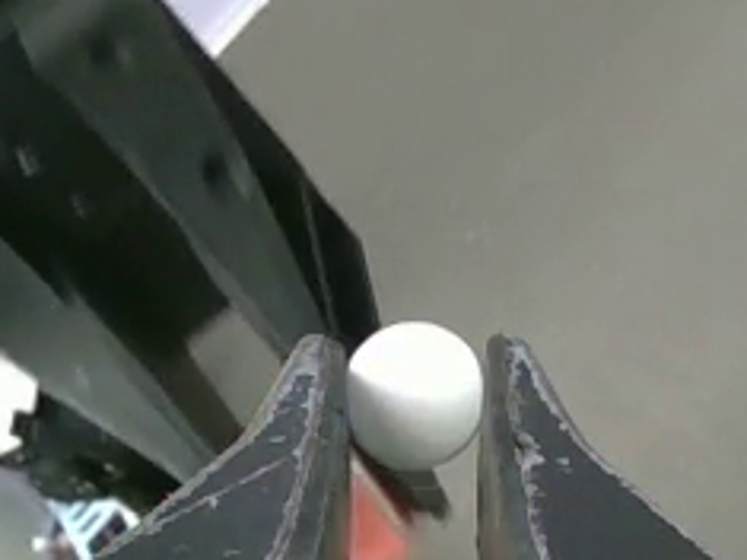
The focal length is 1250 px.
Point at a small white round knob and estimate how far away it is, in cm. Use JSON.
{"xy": [411, 380], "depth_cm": 13.2}
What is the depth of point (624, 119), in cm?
72.2
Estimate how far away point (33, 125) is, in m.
0.238
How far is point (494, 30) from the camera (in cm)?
79.6
